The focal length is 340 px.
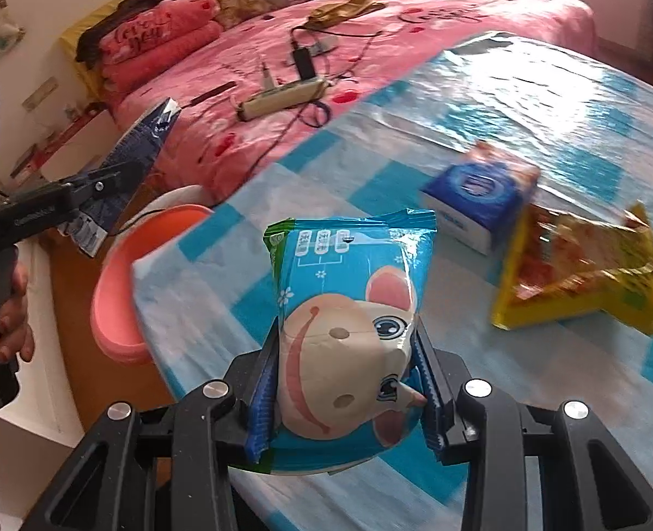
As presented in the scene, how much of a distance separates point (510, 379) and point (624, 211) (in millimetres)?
157

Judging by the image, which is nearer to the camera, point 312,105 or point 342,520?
point 342,520

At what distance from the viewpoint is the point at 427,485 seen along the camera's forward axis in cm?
12.7

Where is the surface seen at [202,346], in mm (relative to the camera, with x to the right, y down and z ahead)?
(-79, 52, 199)

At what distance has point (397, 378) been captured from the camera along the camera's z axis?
0.085 m

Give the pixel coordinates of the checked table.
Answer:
(640, 394)

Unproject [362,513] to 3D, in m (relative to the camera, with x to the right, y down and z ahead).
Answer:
(0.014, 0.118, 0.126)

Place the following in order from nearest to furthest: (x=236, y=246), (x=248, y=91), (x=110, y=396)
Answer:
1. (x=236, y=246)
2. (x=248, y=91)
3. (x=110, y=396)

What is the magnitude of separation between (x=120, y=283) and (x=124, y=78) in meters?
1.414

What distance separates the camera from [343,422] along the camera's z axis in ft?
0.276

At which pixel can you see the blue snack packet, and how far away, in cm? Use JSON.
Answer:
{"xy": [349, 311], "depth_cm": 9.4}

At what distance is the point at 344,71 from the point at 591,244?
2.153ft

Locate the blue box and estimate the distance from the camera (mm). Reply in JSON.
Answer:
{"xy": [480, 191], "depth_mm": 179}

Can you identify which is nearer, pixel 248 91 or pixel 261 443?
pixel 261 443

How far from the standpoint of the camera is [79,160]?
1.387m

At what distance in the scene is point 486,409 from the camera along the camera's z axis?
66mm

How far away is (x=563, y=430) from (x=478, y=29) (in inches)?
35.56

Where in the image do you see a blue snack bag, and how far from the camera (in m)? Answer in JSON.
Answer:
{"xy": [137, 164], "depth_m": 0.198}

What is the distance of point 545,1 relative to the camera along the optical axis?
803mm

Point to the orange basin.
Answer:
(126, 272)

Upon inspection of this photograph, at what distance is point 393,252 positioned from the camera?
0.348ft

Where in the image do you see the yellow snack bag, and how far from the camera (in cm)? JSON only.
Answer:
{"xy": [584, 278], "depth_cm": 13.5}

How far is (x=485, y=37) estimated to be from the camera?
35.1cm
